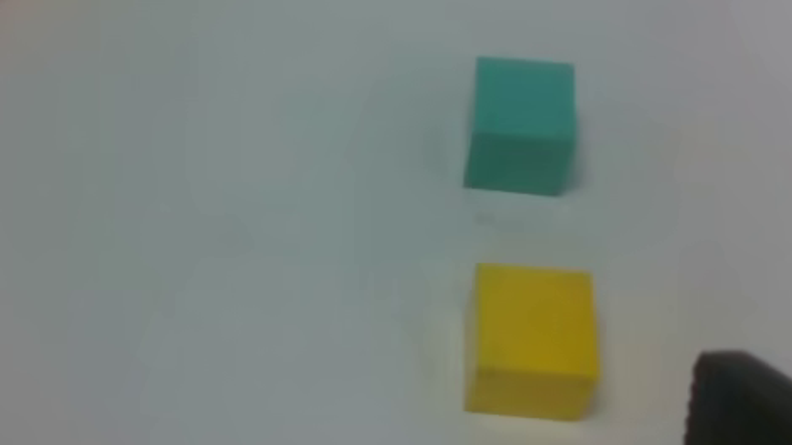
(1) After rotating the image 180 degrees, would the teal-green plain cube at 524,128 be shown lower than the yellow cube at 531,322?
Solution: Yes.
(2) If you cropped rows off the bottom of the photo one at a time, which of the teal-green plain cube at 524,128 or the yellow cube at 531,322 would disappear first?
Solution: The yellow cube.
(3) To put the yellow cube at 531,322 dead centre, is aiming the camera a bit more to the left the correct fix?
Solution: No.
